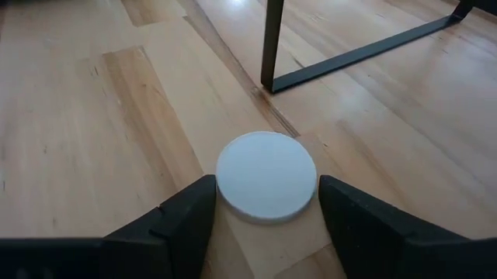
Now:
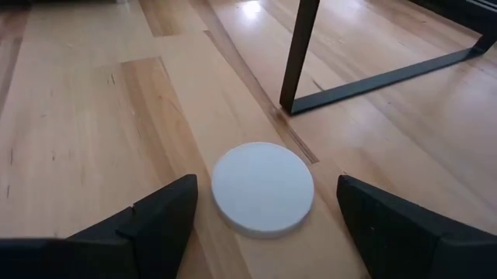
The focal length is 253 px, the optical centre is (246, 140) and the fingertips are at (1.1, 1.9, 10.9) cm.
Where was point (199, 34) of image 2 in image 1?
[178, 20]
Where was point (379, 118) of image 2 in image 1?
[359, 91]
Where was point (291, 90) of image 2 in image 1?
[269, 72]
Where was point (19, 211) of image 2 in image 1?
[18, 205]
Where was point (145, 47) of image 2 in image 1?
[125, 37]
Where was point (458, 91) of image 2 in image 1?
[438, 59]
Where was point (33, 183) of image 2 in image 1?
[27, 177]
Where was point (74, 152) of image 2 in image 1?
[64, 145]
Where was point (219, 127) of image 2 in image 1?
[203, 110]
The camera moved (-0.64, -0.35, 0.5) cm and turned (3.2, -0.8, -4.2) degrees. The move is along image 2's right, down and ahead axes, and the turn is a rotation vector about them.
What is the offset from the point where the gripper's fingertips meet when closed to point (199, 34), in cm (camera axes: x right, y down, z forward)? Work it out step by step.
Match in image 1: (178, 20)
Lens distortion: small
With the camera's turn undone = (178, 20) rotated by (-3.2, 0.8, 4.2) degrees = (192, 33)
Shift in x = 192 - 199 = -7 px, too small to triangulate
Depth by eye ≈ 20.9 cm
Right of the camera ≈ -4.0 cm
Down from the camera ≈ -8.9 cm
Offset = (right, down, depth) - fingertips = (-4.0, -8.9, 20.9) - (1.1, 1.9, 10.9) = (-5.1, -10.8, 10.0) cm
Between the fingers? no
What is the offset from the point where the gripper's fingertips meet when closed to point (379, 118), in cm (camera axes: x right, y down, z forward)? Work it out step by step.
Match in image 1: (359, 91)
Lens distortion: small
With the camera's turn undone = (359, 91) rotated by (-3.2, 0.8, 4.2) degrees = (365, 114)
Shift in x = 365 - 379 = -14 px
Pixels from centre = 365 - 246 = 119 px
Depth = (focal length × move right - pixels from centre × move ahead) / shift = (253 × (-0.64) - 119 × 0.5) / (-14) = (-161.92 - 59.5) / (-14) = -221.42 / (-14) = 15.8 cm
Right of the camera = (x - centre x) × depth / focal length = (379 - 246) × 15.8 / 253 = 8.3 cm
Down from the camera = (y - centre y) × depth / focal length = (118 - 140) × 15.8 / 253 = -1.4 cm
Offset = (right, down, depth) - fingertips = (8.3, -1.4, 15.8) - (1.1, 1.9, 10.9) = (7.2, -3.3, 4.9) cm
Between the fingers? no
